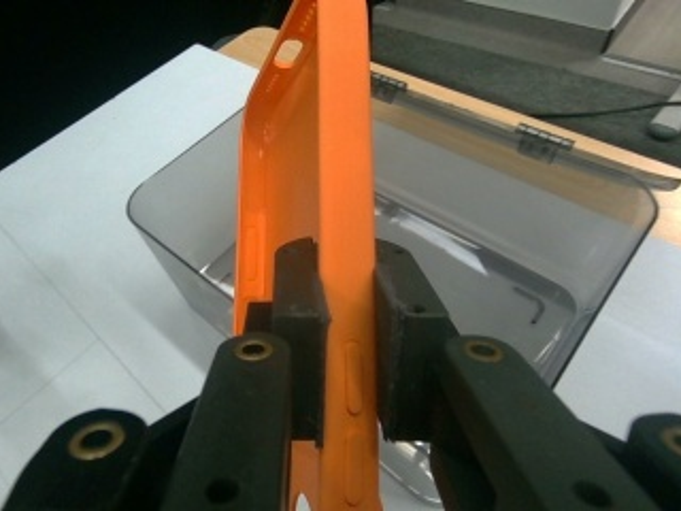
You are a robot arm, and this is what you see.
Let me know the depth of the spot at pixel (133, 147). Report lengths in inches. 17.3 inches.
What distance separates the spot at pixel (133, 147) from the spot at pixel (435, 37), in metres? 1.430 metres.
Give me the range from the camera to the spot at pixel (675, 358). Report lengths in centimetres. 28.4 centimetres.
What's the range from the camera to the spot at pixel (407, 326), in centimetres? 7.6 centimetres.
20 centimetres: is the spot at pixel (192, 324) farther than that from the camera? Yes.
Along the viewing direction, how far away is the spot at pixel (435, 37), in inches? 63.3 inches.
